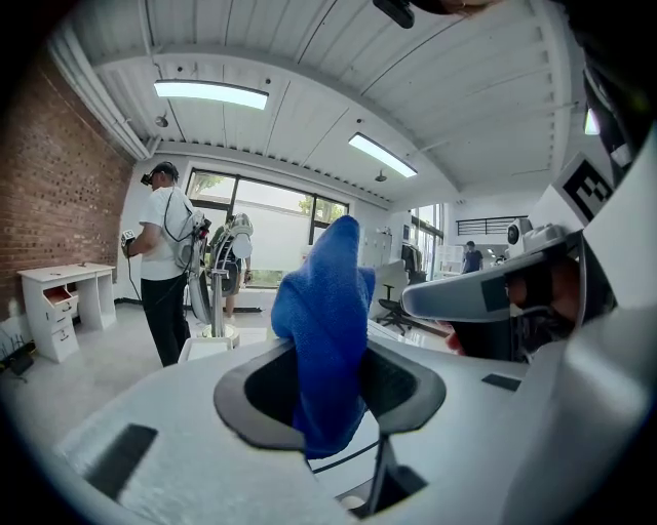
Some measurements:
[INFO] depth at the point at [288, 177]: 2.83 meters
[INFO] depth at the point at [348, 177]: 3.11 meters
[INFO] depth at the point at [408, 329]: 2.49 meters
